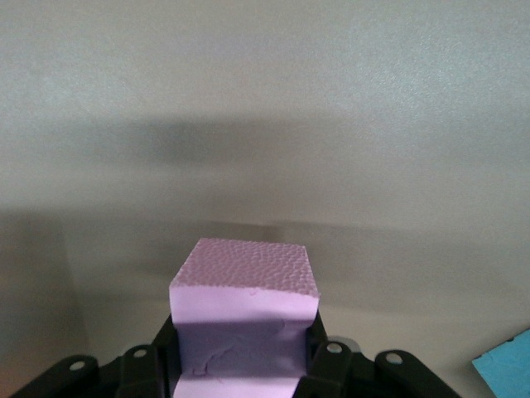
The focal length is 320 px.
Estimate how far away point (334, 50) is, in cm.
19.5
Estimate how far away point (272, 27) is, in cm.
19.6
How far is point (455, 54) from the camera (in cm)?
18.8
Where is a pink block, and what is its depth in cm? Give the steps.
Location: (243, 298)
Endpoints: (172, 318), (314, 318)
Size in the image = 314 - 172 = 142 px
True size ~ 5.6 cm
Depth = focal length * true size / size in the image = 320 * 5.6 / 142 = 12.6 cm
